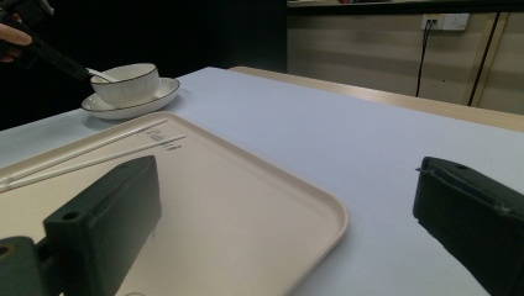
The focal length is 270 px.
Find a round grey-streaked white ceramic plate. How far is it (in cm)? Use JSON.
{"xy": [104, 111], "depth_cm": 44.9}
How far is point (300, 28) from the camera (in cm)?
168.4
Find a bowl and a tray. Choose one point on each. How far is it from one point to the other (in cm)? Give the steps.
Bowl: pixel (127, 93), depth ≈ 45.2 cm
Tray: pixel (251, 225), depth ≈ 23.4 cm
Gap across the image ≈ 26.9 cm
Depth gap = 45.2 − 23.4 = 21.8 cm
Straight-line distance = √(gap across the image² + depth gap²) = √(26.9² + 21.8²) = 34.6 cm
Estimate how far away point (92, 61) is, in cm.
81.1
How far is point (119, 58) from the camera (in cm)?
85.8
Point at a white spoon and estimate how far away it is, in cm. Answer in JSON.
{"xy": [93, 72], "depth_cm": 47.1}
